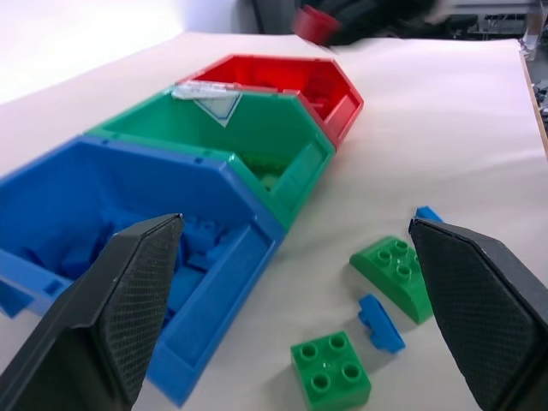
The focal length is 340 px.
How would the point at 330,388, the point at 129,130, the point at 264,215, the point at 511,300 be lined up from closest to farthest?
1. the point at 511,300
2. the point at 330,388
3. the point at 264,215
4. the point at 129,130

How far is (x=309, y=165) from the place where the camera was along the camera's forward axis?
0.958 ft

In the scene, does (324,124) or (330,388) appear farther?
(324,124)

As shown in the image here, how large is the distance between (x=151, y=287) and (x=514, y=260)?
0.256 ft

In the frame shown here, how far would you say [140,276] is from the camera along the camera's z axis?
70 mm

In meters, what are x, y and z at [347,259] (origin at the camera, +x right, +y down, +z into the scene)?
(0.055, 0.039, 0.255)

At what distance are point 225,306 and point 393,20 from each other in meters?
0.218

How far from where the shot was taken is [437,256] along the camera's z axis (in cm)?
8.7

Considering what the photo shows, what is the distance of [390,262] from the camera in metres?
0.224

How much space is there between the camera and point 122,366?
0.062m

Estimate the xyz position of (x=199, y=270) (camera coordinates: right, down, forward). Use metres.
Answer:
(-0.052, 0.044, 0.235)

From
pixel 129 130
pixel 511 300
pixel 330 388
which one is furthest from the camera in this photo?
pixel 129 130

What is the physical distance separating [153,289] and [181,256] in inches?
6.70

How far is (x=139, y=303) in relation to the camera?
6.9 centimetres

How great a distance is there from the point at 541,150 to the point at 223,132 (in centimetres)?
33.3

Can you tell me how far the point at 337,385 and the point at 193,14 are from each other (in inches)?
36.14

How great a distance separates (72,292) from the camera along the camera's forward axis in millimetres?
61

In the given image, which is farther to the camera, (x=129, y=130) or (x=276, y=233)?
(x=129, y=130)

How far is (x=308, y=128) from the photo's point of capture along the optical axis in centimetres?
31.1

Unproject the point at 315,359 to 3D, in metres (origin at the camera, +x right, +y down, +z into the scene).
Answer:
(0.021, 0.078, 0.172)

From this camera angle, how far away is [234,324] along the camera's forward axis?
0.220m

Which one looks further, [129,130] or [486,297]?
[129,130]

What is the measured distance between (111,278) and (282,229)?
0.587 feet
